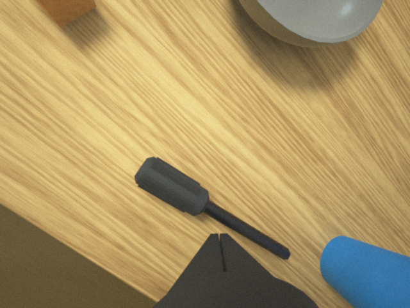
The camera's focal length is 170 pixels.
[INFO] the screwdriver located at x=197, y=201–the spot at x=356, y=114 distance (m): 0.182
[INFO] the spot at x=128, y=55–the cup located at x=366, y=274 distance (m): 0.231
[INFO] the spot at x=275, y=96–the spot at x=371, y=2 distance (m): 0.098
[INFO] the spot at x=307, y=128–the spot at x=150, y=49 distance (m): 0.146
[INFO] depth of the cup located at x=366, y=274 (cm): 12.7
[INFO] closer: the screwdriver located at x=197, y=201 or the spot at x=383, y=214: screwdriver located at x=197, y=201
